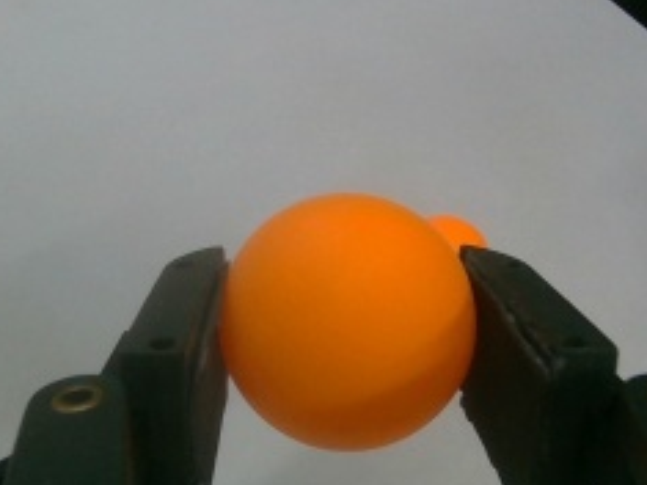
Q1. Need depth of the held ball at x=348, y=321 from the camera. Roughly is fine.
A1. roughly 0.08 metres

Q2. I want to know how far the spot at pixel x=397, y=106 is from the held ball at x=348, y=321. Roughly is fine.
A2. roughly 0.28 metres

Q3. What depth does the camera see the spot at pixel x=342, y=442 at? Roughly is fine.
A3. roughly 0.08 metres

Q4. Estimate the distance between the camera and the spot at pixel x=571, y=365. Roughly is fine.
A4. roughly 0.07 metres

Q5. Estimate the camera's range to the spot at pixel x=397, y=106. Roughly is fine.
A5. roughly 0.34 metres

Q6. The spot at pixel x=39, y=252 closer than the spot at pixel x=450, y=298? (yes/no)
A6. no

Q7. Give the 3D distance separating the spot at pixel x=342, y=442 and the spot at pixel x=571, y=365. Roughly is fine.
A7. roughly 0.03 metres

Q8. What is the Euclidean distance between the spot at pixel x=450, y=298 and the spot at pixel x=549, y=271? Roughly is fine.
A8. roughly 0.24 metres

